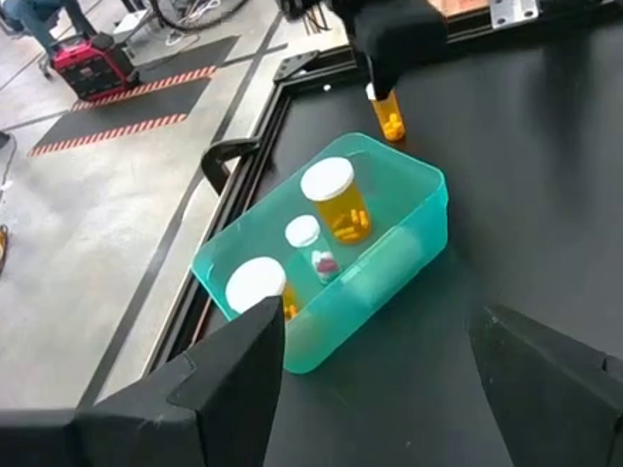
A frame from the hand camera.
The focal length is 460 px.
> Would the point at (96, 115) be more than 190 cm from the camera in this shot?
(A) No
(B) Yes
(B)
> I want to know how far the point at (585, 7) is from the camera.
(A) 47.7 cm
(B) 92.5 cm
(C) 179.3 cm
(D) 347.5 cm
(A)
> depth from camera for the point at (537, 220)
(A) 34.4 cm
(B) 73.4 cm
(A)
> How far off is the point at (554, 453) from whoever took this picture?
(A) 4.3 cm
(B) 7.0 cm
(B)
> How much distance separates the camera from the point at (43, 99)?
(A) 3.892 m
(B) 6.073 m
(A)
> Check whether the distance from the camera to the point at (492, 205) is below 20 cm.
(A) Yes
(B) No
(B)
